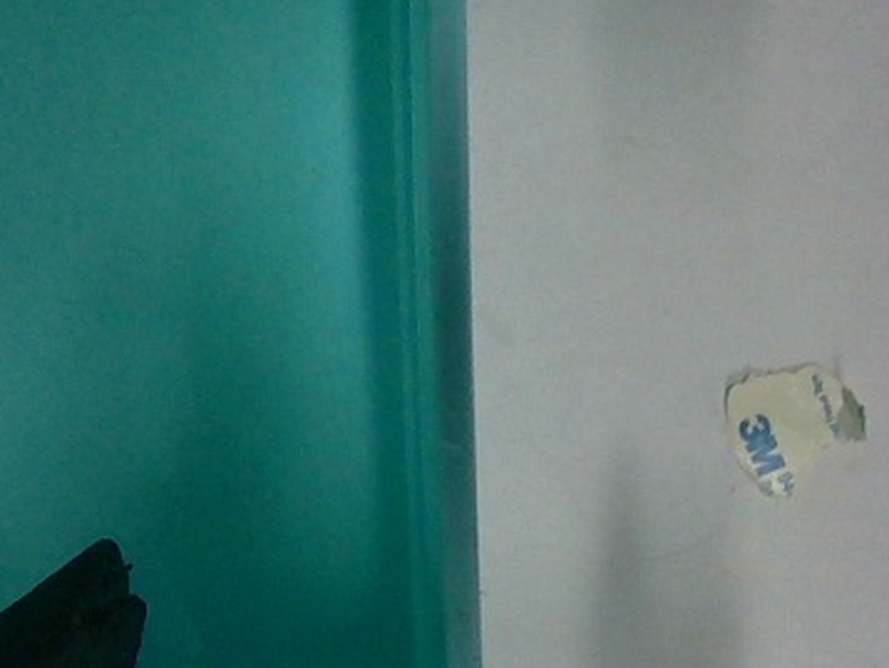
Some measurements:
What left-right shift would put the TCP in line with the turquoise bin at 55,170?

Left 9.6 cm

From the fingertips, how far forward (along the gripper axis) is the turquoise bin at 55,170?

12.0 cm

